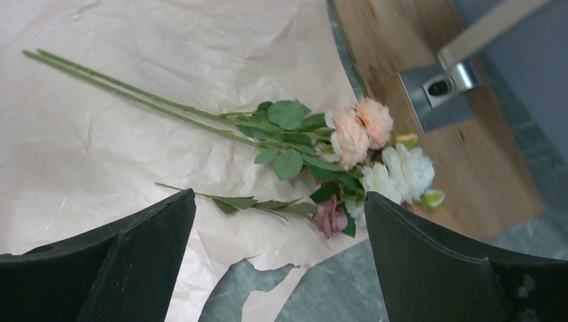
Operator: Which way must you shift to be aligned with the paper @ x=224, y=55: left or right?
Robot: Looks like left.
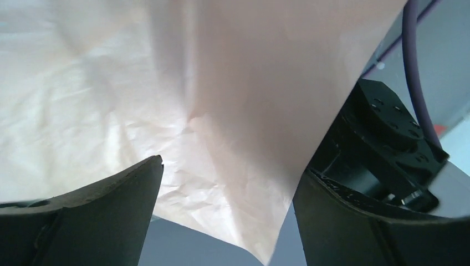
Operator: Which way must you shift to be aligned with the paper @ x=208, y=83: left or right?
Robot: Looks like left.
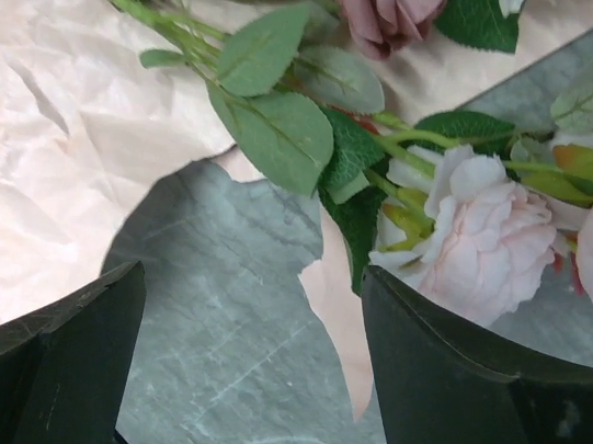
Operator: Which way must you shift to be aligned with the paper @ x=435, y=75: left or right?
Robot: Looks like right.
